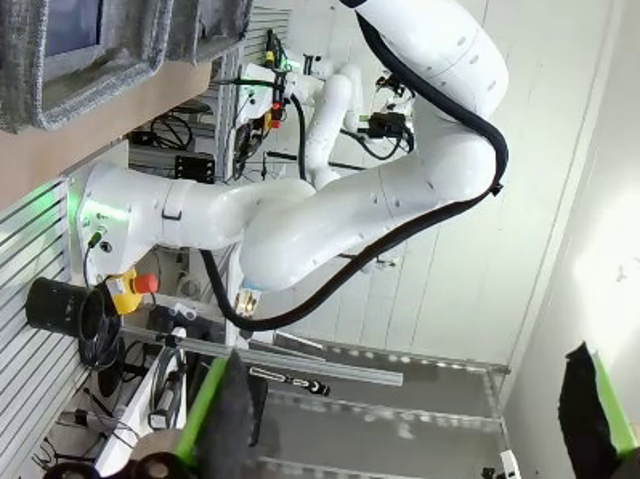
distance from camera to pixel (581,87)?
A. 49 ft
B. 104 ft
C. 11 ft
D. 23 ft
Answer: C
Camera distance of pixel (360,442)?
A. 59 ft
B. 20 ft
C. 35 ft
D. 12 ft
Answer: D
